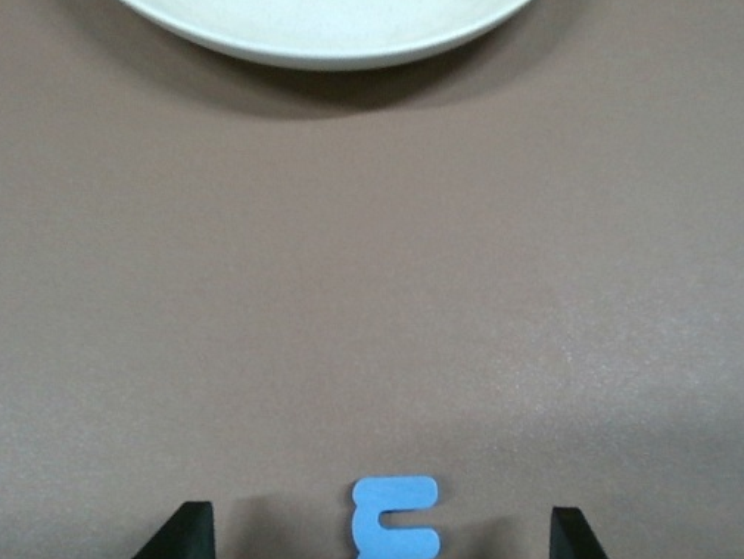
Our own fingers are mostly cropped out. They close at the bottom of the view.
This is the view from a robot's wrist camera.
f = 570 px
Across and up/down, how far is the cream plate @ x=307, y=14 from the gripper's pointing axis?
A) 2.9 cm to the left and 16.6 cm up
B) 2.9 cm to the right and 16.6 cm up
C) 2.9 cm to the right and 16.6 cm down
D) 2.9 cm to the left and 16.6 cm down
A) 2.9 cm to the left and 16.6 cm up
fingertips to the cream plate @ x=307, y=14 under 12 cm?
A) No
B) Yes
A) No
